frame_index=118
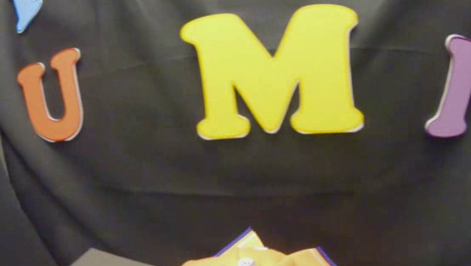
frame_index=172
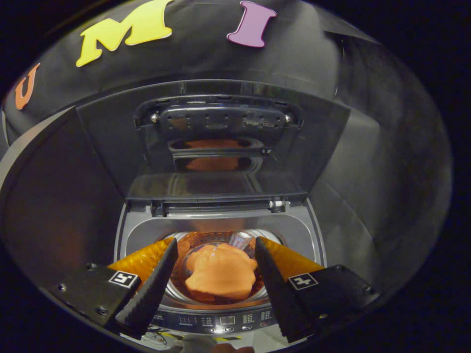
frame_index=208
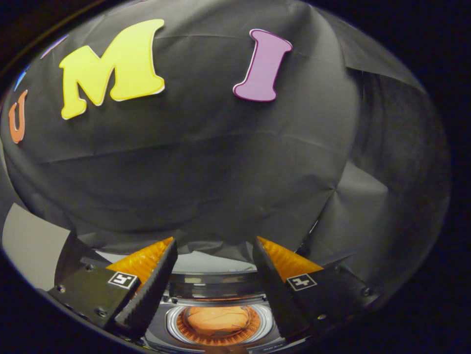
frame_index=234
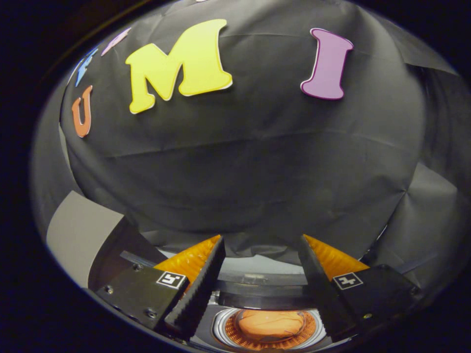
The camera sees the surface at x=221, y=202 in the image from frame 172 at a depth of 27.1 centimeters.
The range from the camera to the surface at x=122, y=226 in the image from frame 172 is 23.3 centimeters.
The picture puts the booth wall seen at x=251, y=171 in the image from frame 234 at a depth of 53.4 centimeters.
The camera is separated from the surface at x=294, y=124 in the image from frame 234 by 40.6 centimeters.
